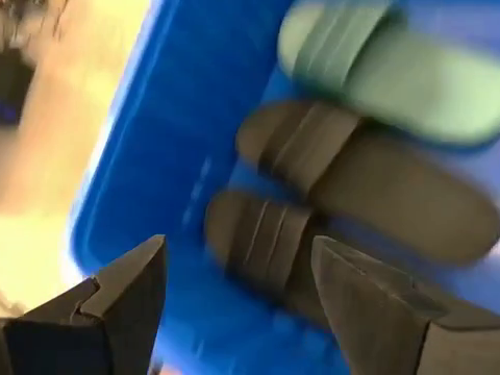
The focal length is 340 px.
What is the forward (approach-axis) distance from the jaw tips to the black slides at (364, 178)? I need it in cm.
About 22.6 cm, forward only.
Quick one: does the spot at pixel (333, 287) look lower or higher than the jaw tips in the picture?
In the picture, the spot at pixel (333, 287) appears lower than the jaw tips.
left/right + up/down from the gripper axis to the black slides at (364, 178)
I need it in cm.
Shift 14.4 cm to the right and 4.9 cm down.
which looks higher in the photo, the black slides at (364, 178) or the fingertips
The black slides at (364, 178) is higher in the photo.
